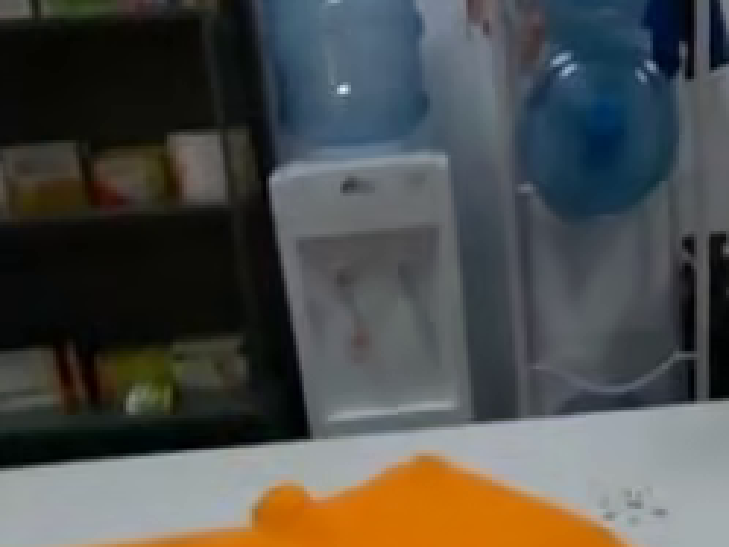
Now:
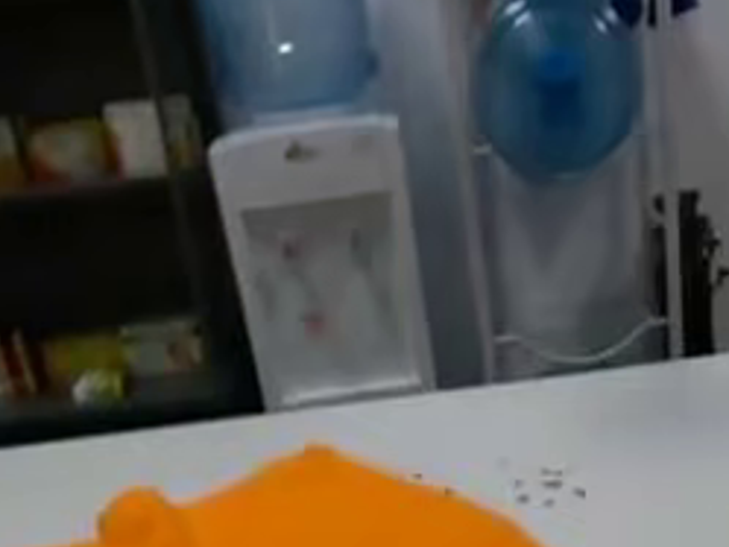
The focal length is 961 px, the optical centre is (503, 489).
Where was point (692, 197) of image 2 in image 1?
[720, 239]
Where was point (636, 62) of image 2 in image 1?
[673, 113]
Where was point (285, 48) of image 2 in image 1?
[343, 88]
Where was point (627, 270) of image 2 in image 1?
[654, 305]
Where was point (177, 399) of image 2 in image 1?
[222, 413]
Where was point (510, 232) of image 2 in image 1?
[545, 266]
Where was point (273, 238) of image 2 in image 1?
[326, 265]
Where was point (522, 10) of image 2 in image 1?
[569, 61]
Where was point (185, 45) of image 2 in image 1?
[246, 80]
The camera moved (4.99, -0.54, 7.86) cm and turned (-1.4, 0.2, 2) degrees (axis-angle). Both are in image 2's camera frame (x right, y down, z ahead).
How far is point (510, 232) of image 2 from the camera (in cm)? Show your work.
In image 1: (545, 266)
Lens distortion: small
With the camera's turn undone = (545, 266) rotated by (1.4, -0.2, -2) degrees = (534, 240)
Parallax in x = 534 - 510 = 24 px
Pixels from centre = 534 - 503 = 31 px
Depth = (focal length · move right - pixels from centre · move ahead) / parallax = (961 · 4.99 - 31 · 7.86) / 24 = (4795.39 - 243.66) / 24 = 4551.73 / 24 = 189.7 cm
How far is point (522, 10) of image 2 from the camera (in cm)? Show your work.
In image 1: (569, 61)
Lens distortion: small
With the camera's turn undone = (569, 61) rotated by (1.4, -0.2, -2) degrees = (551, 31)
Parallax in x = 551 - 522 = 29 px
Pixels from centre = 551 - 503 = 48 px
Depth = (focal length · move right - pixels from centre · move ahead) / parallax = (961 · 4.99 - 48 · 7.86) / 29 = (4795.39 - 377.28) / 29 = 4418.11 / 29 = 152.3 cm
